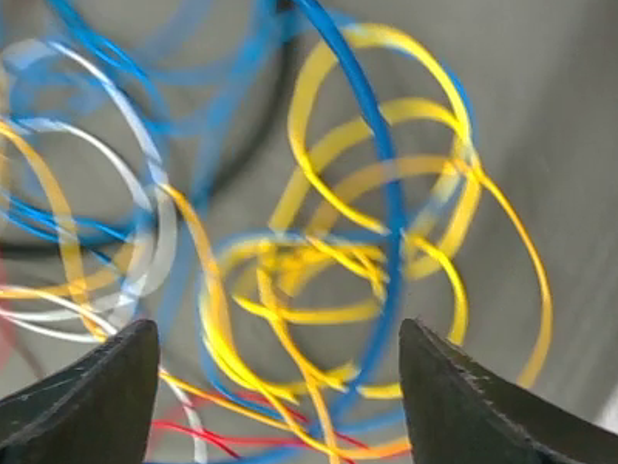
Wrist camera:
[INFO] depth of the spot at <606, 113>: 215 mm
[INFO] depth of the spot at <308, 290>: 240 mm
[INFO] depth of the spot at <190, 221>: 242 mm
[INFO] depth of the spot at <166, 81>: 235 mm
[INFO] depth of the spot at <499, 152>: 222 mm
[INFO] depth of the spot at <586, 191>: 220 mm
